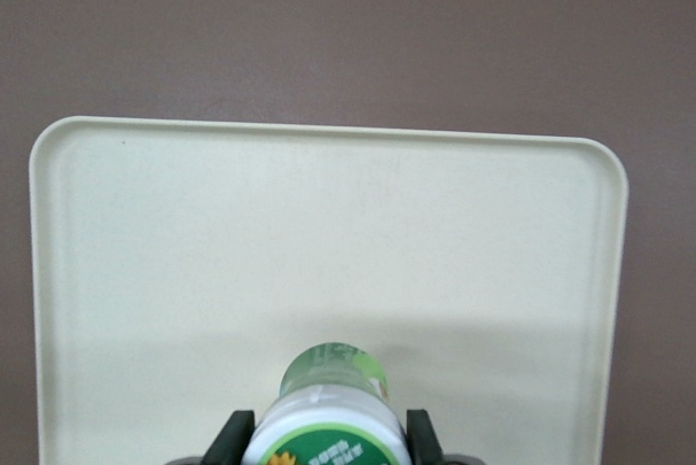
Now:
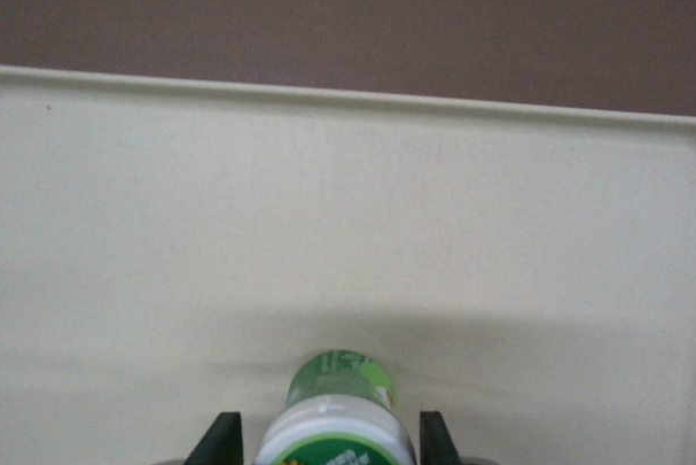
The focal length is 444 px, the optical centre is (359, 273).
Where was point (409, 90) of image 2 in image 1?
[374, 123]
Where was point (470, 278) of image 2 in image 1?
[421, 254]
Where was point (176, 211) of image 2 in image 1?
[213, 212]
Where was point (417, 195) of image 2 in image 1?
[382, 197]
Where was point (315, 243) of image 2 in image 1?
[311, 232]
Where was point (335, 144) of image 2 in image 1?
[323, 162]
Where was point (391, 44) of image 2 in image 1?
[360, 91]
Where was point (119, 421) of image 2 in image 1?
[176, 361]
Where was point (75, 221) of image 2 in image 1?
[143, 220]
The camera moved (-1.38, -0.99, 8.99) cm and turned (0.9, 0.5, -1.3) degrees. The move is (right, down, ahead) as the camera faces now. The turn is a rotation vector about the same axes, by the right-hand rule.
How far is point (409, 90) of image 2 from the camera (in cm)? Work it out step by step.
Same point in image 1: (374, 123)
Lens distortion: small
With the camera's turn undone = (374, 123) rotated by (-0.9, -0.5, 1.3) degrees = (373, 131)
Shift in y = 131 − 90 = 41 px
Pixels from centre = 131 − 273 = -142 px
Depth = (focal length × move down − pixels from centre × move ahead) / shift = (444 × (-0.99) − (-142) × 8.99) / 41 = (-439.56 − (-1276.58)) / 41 = 837.02 / 41 = 20.4 cm
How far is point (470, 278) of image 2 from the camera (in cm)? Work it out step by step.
Same point in image 1: (421, 254)
Lens distortion: small
With the camera's turn undone = (421, 254) rotated by (-0.9, -0.5, 1.3) degrees = (417, 262)
Shift in x = 417 − 470 = -53 px
Pixels from centre = 417 − 359 = 58 px
Depth = (focal length × move right − pixels from centre × move ahead) / shift = (444 × (-1.38) − 58 × 8.99) / (-53) = (-612.72 − 521.42) / (-53) = -1134.14 / (-53) = 21.4 cm
